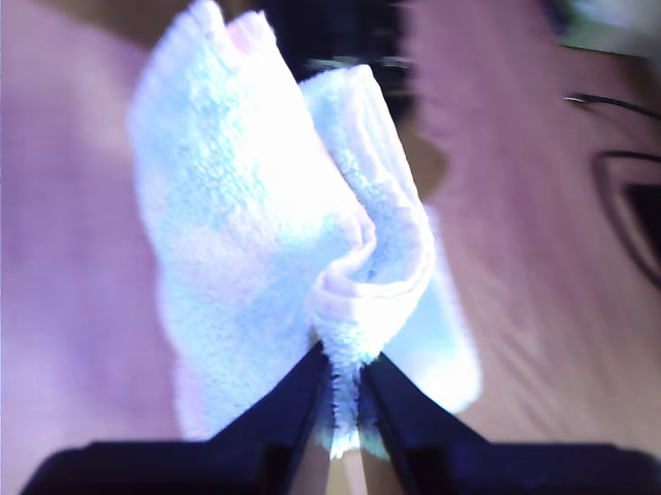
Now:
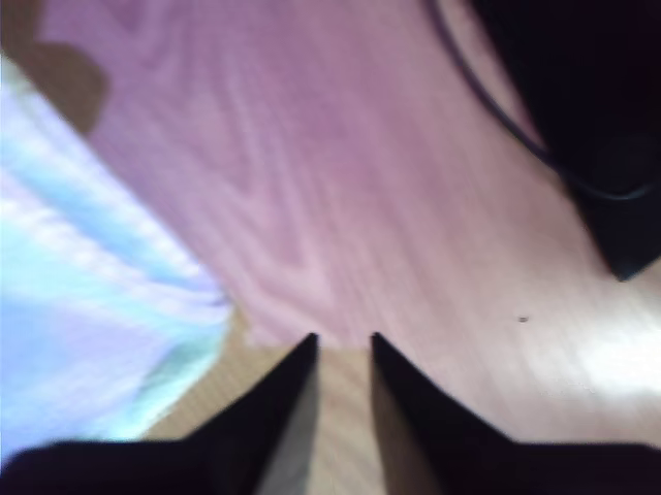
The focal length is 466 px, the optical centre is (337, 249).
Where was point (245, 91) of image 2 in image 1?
[494, 220]
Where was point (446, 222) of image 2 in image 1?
[614, 333]
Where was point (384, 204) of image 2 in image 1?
[574, 309]
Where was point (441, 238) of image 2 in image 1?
[611, 342]
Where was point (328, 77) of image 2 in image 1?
[540, 224]
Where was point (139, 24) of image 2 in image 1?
[444, 173]
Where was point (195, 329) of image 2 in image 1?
[466, 348]
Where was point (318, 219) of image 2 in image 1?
[534, 305]
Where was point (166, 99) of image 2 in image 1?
[455, 215]
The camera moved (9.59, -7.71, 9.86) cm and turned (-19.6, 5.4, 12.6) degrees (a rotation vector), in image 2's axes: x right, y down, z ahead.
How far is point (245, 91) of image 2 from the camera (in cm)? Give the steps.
Same point in image 1: (494, 220)
Lens distortion: small
Without the rotation = (494, 220) rotated by (19.6, -5.4, -12.6) degrees = (430, 21)
Shift in x = 430 − 245 = 185 px
Pixels from centre = 430 − 337 = 93 px
Depth = (focal length × move right − pixels from centre × move ahead) ÷ shift = (466 × 9.59 − 93 × 9.86) ÷ 185 = (4468.94 − 916.98) ÷ 185 = 3551.96 ÷ 185 = 19.2 cm
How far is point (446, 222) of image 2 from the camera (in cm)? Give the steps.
Same point in image 1: (614, 333)
Lens distortion: small
Without the rotation = (614, 333) rotated by (19.6, -5.4, -12.6) degrees = (556, 117)
Shift in x = 556 − 446 = 110 px
Pixels from centre = 556 − 337 = 219 px
Depth = (focal length × move right − pixels from centre × move ahead) ÷ shift = (466 × 9.59 − 219 × 9.86) ÷ 110 = (4468.94 − 2159.34) ÷ 110 = 2309.6 ÷ 110 = 21.0 cm
